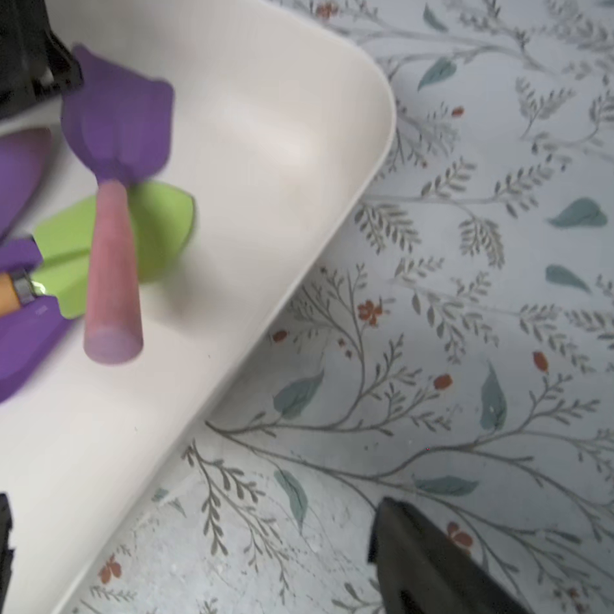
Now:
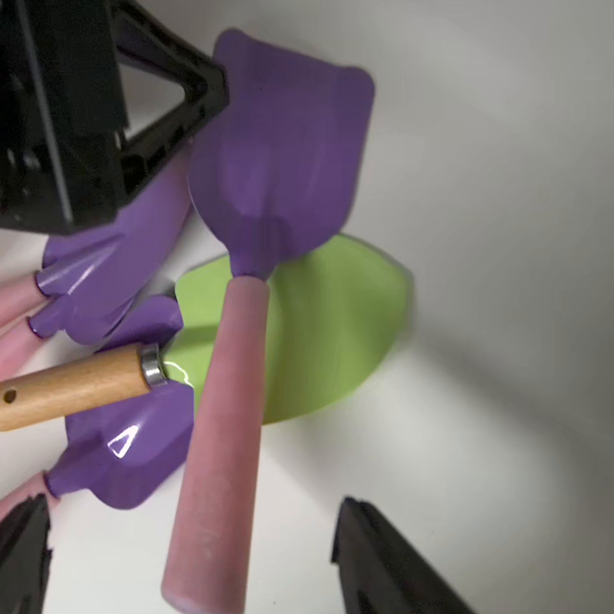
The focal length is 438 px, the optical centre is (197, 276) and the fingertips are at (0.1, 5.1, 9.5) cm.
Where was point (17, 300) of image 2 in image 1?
out of view
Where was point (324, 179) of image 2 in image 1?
[150, 140]
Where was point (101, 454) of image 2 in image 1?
out of view
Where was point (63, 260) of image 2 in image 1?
out of view
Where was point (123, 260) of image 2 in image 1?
out of view
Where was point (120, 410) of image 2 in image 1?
out of view
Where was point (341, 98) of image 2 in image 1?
[155, 94]
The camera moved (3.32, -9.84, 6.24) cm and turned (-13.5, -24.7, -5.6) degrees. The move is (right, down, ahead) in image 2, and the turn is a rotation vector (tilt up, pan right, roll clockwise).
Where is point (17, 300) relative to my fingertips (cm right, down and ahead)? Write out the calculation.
Match in image 1: out of view, so can't triangulate
Estimated depth ≈ 23.2 cm
Right of the camera = (x − centre x) × depth / focal length = (17 − 197) × 23.2 / 438 = -9.5 cm
Down from the camera = (y − centre y) × depth / focal length = (300 − 276) × 23.2 / 438 = 1.3 cm
From the fingertips = (right, down, depth) − fingertips = (-9.5, 1.3, 23.2) − (0.1, 5.1, 9.5) = (-9.6, -3.8, 13.7) cm
Would closing now pinch that exact spot? no
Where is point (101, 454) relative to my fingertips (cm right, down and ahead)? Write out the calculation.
Match in image 1: out of view, so can't triangulate
Estimated depth ≈ 20.7 cm
Right of the camera ≈ -4.5 cm
Down from the camera ≈ 7.9 cm
From the fingertips = (right, down, depth) − fingertips = (-4.5, 7.9, 20.7) − (0.1, 5.1, 9.5) = (-4.6, 2.8, 11.2) cm
Would closing now pinch that exact spot? no
